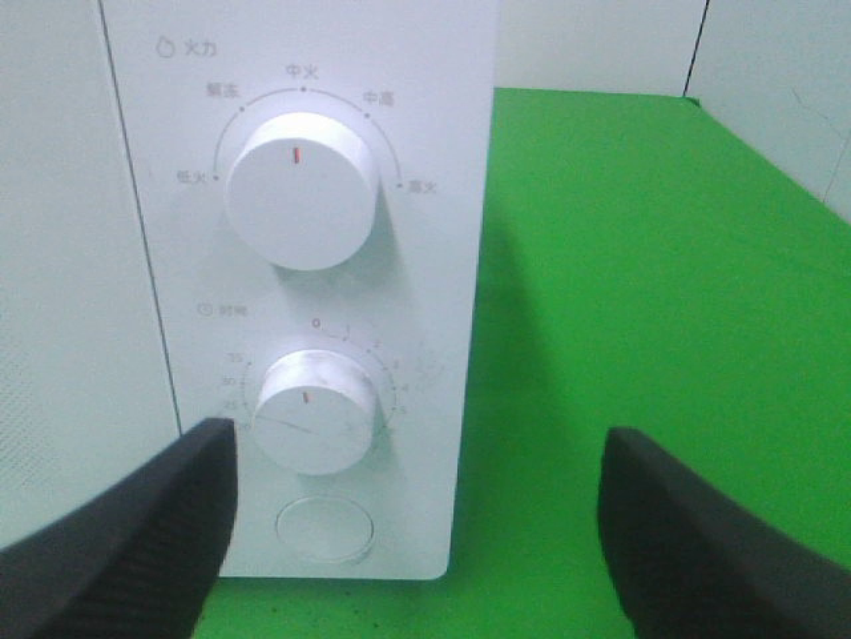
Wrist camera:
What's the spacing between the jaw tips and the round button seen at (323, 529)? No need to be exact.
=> About 13 centimeters.
